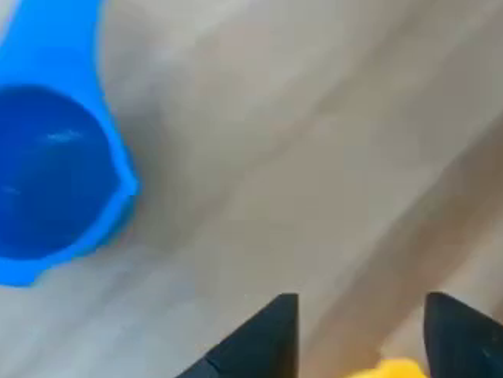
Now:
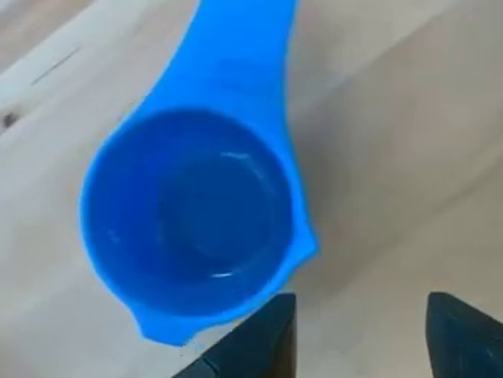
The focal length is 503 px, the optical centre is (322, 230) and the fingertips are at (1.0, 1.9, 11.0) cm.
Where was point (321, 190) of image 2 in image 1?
[150, 167]
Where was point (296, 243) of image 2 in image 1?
[120, 189]
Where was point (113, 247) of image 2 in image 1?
out of view
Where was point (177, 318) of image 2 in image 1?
[19, 262]
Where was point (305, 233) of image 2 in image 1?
[127, 176]
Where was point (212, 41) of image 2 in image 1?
[33, 30]
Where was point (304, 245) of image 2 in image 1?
[127, 187]
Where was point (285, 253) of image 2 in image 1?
[111, 198]
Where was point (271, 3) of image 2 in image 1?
[80, 1]
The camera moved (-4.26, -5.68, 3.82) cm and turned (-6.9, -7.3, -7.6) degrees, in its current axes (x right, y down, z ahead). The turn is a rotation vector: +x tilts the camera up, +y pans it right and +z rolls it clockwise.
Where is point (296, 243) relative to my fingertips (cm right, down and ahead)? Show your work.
In image 1: (120, 189)
Lens distortion: small
Without the rotation = (120, 189) rotated by (6.9, 7.3, 7.6) degrees = (199, 108)
Disparity in y = 108 - 243 = -135 px
Pixels from centre = 108 - 230 = -122 px
Depth = (focal length * move down - pixels from centre * move ahead) / disparity = (503 * (-5.68) - (-122) * 3.82) / (-135) = (-2857.04 - (-466.04)) / (-135) = -2391 / (-135) = 17.7 cm
Right of the camera = (x - centre x) * depth / focal length = (296 - 322) * 17.7 / 503 = -0.9 cm
Down from the camera = (y - centre y) * depth / focal length = (243 - 230) * 17.7 / 503 = 0.5 cm
From the fingertips = (right, down, depth) - fingertips = (-0.9, 0.5, 17.7) - (1.0, 1.9, 11.0) = (-1.9, -1.4, 6.7) cm
If I closed now, would that point be between the fingertips? no
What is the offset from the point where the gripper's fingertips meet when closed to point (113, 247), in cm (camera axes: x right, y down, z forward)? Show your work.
In image 1: out of view, so can't triangulate
Depth by eye ≈ 18.1 cm
Right of the camera = (x - centre x) * depth / focal length = (113 - 322) * 18.1 / 503 = -7.5 cm
Down from the camera = (y - centre y) * depth / focal length = (247 - 230) * 18.1 / 503 = 0.6 cm
From the fingertips = (right, down, depth) - fingertips = (-7.5, 0.6, 18.1) - (1.0, 1.9, 11.0) = (-8.5, -1.3, 7.1) cm
If I closed now, would that point be between the fingertips? no
